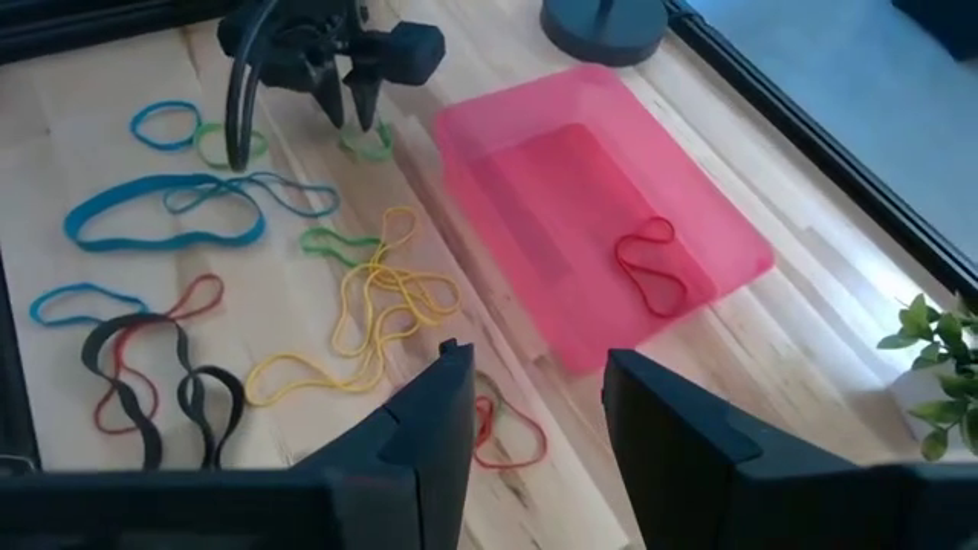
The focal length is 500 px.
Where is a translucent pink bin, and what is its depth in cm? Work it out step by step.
Pixel: (569, 168)
Edges: (521, 85), (675, 320)
Span in the image = sqrt((675 - 521)^2 + (320 - 85)^2) = 281 px
True span ≈ 25.2 cm
Distance = focal length * true span / span in the image = 500 * 25.2 / 281 = 44.8 cm
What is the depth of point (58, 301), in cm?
36.6
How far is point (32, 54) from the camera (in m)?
0.476
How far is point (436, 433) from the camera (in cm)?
6.8
